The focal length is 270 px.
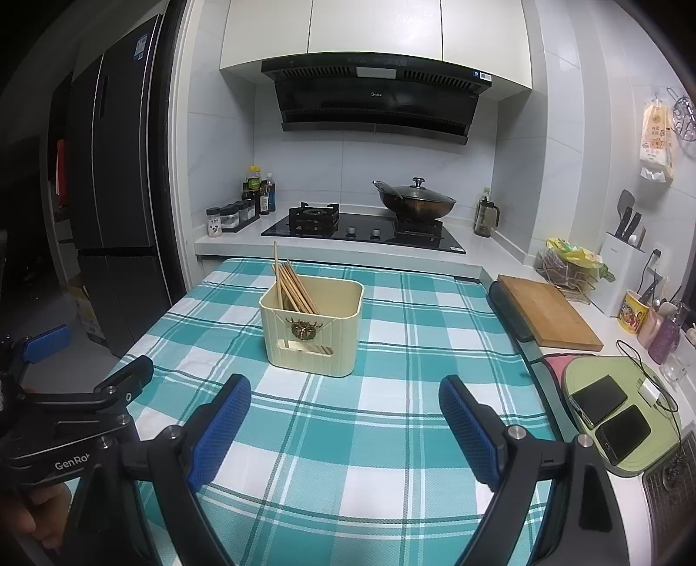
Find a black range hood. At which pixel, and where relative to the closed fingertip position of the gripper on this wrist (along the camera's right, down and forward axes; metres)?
(373, 100), offset (0.129, -0.894, 0.777)

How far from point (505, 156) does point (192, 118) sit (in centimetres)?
133.0

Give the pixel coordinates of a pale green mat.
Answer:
[578, 370]

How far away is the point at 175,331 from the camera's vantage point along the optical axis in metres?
0.520

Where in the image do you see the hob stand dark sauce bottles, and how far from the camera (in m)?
(258, 193), 1.203 m

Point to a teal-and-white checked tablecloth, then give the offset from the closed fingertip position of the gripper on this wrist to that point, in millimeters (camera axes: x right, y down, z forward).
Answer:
(391, 435), offset (69, 159, 221)

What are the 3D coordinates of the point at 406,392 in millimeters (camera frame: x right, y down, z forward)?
(105, 155, 424)

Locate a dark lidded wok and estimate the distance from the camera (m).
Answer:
[415, 202], 0.900 m

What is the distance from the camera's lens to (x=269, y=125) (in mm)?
1143

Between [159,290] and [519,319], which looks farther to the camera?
[159,290]

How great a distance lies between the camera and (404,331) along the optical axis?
572 mm

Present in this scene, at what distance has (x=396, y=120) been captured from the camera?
0.987 meters

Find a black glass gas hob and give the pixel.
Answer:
(365, 229)

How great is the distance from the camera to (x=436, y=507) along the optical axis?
0.805 feet

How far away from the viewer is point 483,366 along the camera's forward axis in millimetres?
471

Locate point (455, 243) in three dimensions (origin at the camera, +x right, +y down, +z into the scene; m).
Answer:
(0.432, -0.224, 0.956)

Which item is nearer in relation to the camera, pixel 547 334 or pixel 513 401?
pixel 513 401

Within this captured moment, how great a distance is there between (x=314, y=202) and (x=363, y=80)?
2.268ft

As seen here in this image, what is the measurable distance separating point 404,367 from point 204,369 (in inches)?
14.71

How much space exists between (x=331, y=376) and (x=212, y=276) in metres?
0.544

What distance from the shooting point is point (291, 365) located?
0.455 meters

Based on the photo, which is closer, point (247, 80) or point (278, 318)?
point (278, 318)

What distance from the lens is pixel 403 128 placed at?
106.5cm
